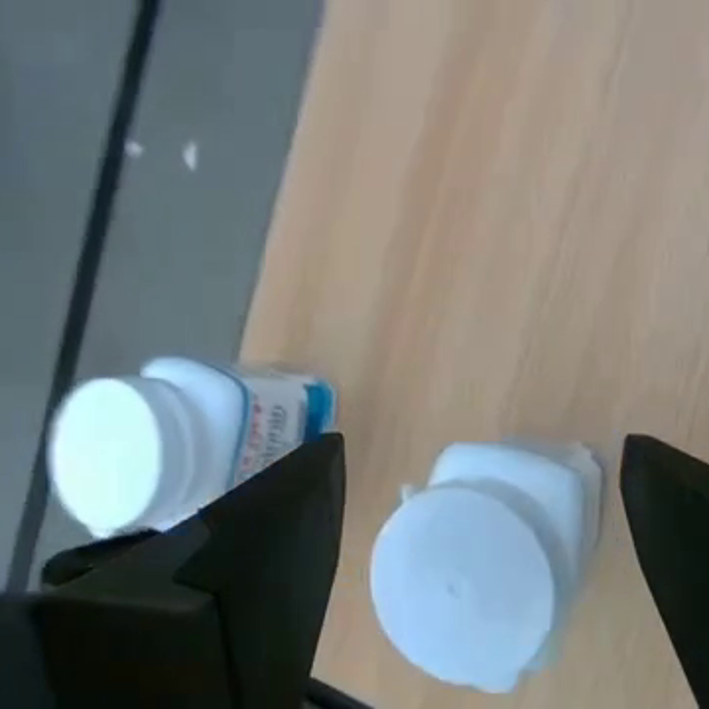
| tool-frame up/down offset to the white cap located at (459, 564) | Down by 1.0 inches. |
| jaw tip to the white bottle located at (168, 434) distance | 3.6 inches. |
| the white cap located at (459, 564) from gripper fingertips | 1.1 inches. |
